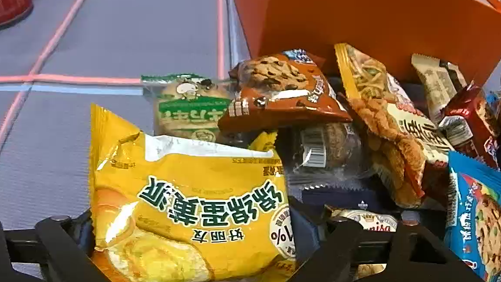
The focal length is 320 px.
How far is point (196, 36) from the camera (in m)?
0.270
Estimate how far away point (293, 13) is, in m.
0.204
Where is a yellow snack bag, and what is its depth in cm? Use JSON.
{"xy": [184, 211], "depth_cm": 11.4}
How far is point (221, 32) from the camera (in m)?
0.276
